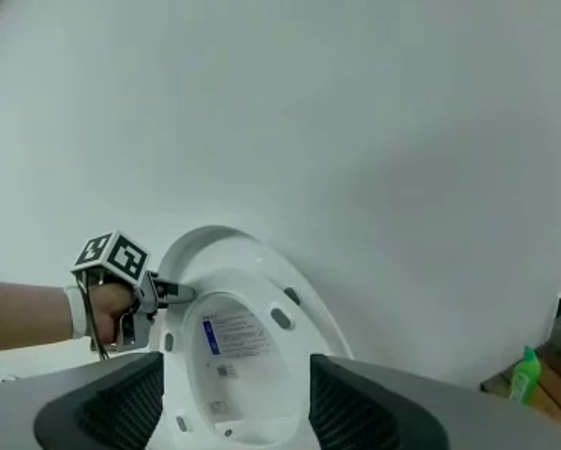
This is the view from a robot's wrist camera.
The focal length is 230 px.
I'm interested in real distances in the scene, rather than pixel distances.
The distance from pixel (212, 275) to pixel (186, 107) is 0.364 meters.
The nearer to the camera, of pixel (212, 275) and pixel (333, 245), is pixel (212, 275).
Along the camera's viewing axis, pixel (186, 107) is 0.444 meters out.
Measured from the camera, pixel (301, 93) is 0.439 meters away.
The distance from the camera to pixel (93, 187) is 0.471 meters.
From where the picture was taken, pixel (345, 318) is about 0.468 meters away.
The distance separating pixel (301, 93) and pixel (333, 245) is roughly 0.312 meters.
